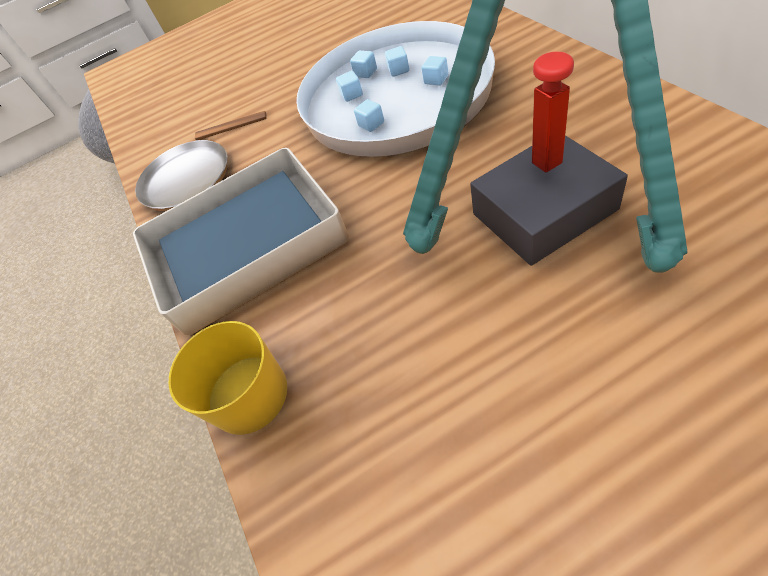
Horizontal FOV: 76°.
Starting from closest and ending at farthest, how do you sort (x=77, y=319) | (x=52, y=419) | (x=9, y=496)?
(x=9, y=496), (x=52, y=419), (x=77, y=319)

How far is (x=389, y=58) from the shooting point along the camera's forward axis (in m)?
0.731

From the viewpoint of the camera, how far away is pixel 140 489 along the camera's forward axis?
49.93 inches

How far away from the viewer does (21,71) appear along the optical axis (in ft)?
7.037

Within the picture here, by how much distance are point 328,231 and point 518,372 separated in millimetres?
255

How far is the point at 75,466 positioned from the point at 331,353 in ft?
4.091

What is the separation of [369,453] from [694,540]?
24.8cm

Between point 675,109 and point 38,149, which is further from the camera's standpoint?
point 38,149

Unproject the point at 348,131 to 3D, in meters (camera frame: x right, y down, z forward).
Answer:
(-0.051, -0.224, 0.697)

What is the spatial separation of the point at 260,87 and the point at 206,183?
0.235 meters

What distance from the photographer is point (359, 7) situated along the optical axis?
3.033 feet

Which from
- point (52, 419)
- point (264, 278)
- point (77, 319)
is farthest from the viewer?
point (77, 319)

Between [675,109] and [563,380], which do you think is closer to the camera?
[563,380]

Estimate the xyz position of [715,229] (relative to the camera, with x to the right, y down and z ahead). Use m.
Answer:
(0.328, -0.058, 0.482)

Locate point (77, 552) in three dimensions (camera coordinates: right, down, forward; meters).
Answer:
(-0.760, 0.656, 1.208)

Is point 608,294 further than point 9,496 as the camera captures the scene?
No

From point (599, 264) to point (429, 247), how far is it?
171 mm

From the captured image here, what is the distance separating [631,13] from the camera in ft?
1.190

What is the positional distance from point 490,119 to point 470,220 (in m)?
0.182

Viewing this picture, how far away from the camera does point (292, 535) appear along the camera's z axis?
402 millimetres

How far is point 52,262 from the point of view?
6.214ft

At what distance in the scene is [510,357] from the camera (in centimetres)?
45.1

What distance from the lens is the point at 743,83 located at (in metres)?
1.017
